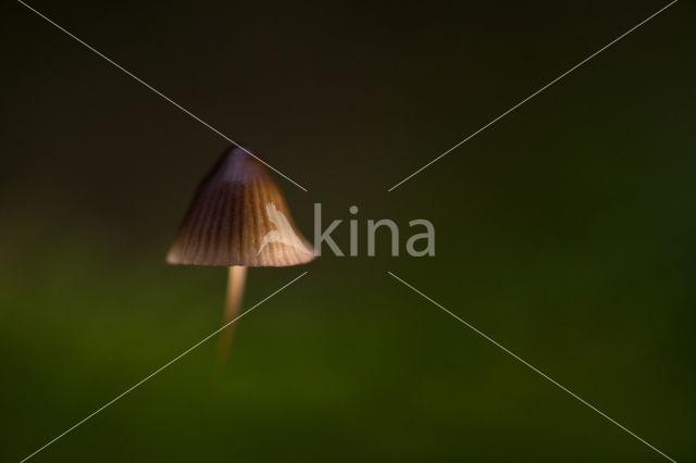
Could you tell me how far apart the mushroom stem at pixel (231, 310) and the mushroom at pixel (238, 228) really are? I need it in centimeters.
That's roughly 1 centimeter.

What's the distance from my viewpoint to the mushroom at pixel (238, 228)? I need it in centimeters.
6 centimeters or so.

